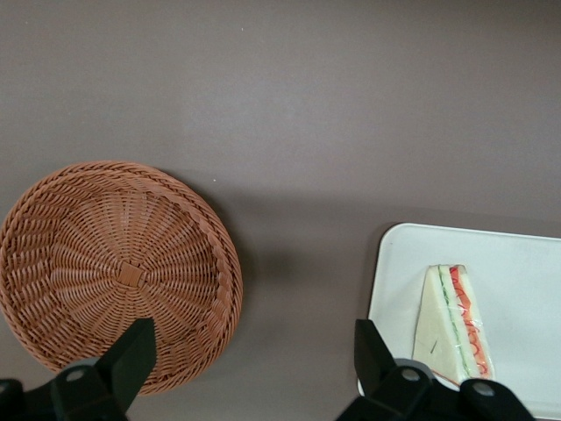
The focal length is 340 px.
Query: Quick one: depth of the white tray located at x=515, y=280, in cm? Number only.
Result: 46.0
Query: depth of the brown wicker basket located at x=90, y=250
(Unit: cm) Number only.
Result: 43.1
